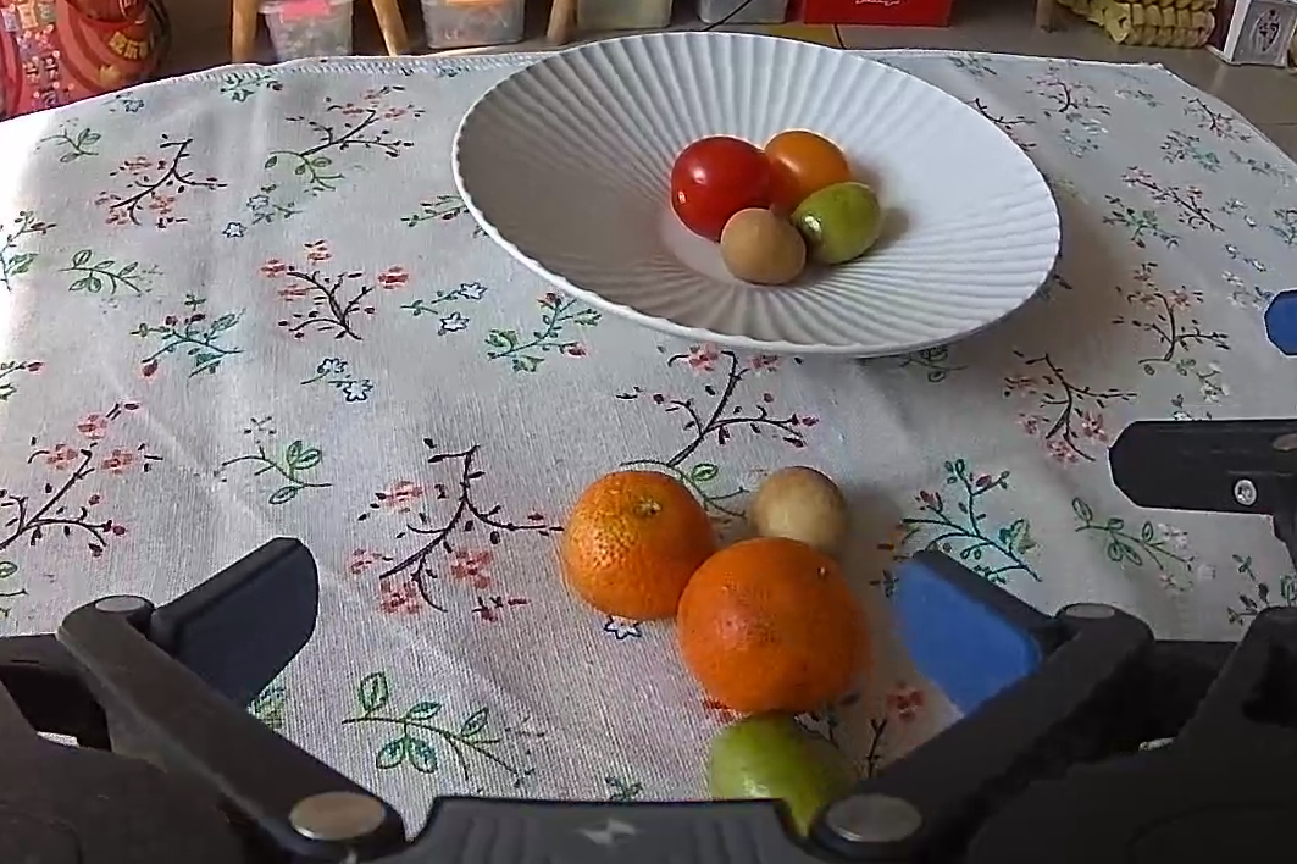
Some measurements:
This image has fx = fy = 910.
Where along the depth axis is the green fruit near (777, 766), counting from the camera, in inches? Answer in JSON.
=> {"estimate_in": 6.4}
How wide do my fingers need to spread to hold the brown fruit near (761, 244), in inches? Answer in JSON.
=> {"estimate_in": 1.2}
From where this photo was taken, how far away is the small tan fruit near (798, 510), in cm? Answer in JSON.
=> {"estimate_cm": 21.7}
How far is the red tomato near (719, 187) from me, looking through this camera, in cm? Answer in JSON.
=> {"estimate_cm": 30.5}
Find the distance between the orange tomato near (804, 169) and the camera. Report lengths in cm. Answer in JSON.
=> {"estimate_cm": 32.0}
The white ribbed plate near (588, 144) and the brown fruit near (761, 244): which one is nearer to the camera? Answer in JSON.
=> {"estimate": "brown fruit"}
